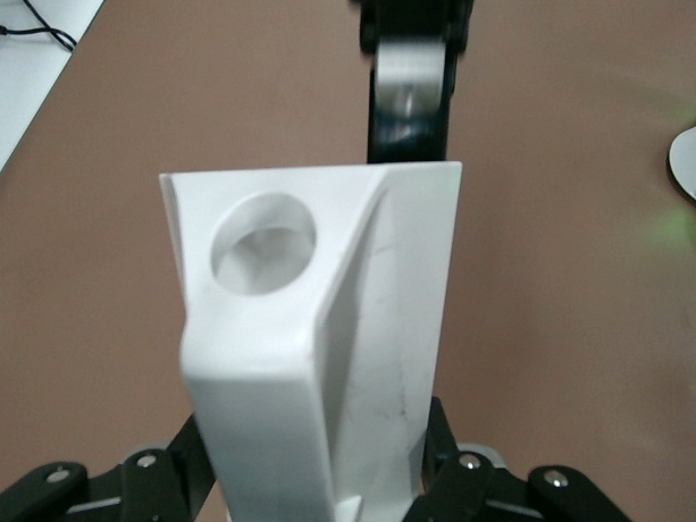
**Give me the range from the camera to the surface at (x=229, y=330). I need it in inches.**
4.0

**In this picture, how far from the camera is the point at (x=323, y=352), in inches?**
4.4

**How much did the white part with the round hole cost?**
The photo can't show that.

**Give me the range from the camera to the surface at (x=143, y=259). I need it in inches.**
22.4

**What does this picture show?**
A white angular part with a round recess is among black gripper fingers, above a plain brown surface.

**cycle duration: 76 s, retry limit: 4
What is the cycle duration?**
76 s

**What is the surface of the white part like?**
It is mostly smooth and plain, with a few faint dark marks on its right side.

